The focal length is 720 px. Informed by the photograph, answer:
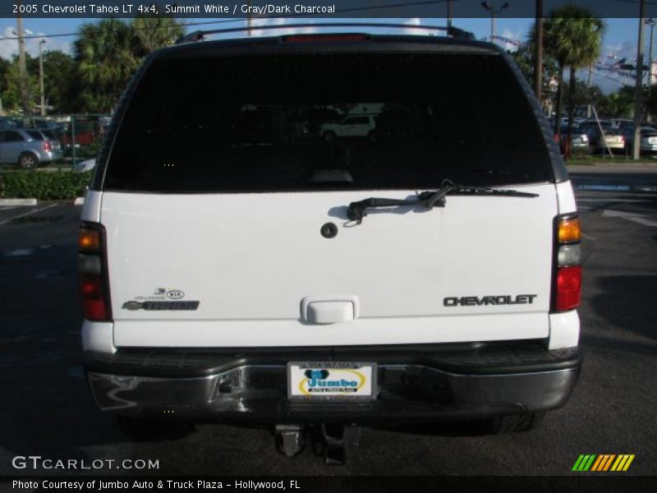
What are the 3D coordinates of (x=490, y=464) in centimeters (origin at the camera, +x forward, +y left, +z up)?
(356, -80, -107)

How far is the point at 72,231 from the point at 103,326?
9163 mm

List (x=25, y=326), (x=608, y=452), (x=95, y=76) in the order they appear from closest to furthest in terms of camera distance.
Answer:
(x=608, y=452) → (x=25, y=326) → (x=95, y=76)

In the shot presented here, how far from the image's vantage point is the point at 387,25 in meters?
3.45

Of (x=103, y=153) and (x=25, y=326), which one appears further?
(x=25, y=326)

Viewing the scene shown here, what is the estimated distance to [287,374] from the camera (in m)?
2.92

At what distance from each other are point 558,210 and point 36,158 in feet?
71.9

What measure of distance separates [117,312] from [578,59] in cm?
2851

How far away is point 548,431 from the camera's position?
3.93 metres

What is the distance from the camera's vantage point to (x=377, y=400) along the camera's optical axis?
2.92m

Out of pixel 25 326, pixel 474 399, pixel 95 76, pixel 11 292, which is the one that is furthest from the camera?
pixel 95 76

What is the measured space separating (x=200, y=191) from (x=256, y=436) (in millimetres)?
1650

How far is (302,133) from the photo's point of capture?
3.29 meters

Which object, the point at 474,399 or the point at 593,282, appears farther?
the point at 593,282

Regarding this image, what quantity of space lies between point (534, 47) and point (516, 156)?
2542 centimetres

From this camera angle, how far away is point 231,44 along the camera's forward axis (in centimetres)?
321

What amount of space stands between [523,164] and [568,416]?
1853mm

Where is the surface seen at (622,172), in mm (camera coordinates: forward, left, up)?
(22078, -8965, 2244)

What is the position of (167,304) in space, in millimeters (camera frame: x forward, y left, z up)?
(2916, 651, -233)

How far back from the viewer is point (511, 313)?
295cm

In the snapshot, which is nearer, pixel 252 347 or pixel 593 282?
pixel 252 347

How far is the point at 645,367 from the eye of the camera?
16.2 feet

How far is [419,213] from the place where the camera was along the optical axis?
2.86m
